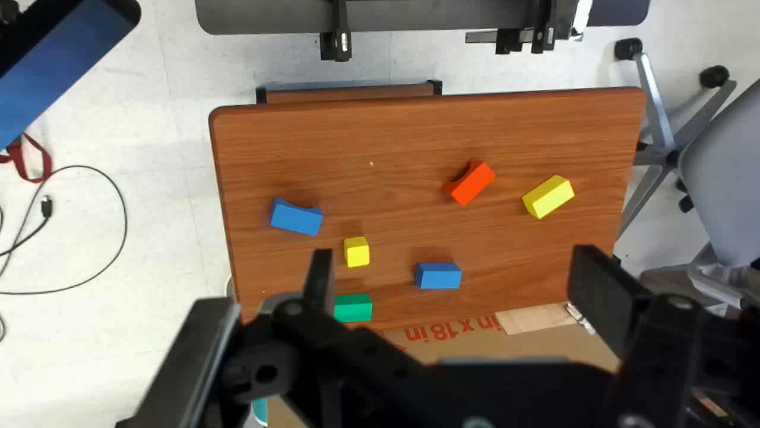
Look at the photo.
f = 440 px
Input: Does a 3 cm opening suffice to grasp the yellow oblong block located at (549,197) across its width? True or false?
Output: False
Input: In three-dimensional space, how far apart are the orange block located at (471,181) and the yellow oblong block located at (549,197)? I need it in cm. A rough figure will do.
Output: Approximately 13 cm
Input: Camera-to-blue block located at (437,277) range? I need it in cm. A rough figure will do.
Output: Approximately 64 cm
